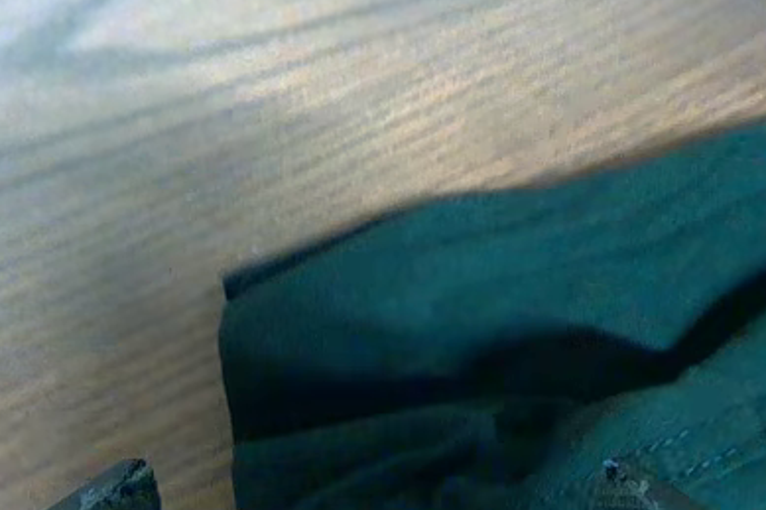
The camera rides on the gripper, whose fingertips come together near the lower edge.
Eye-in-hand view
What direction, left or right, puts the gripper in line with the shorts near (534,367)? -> right
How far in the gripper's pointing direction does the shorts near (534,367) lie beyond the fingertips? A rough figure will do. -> about 7cm
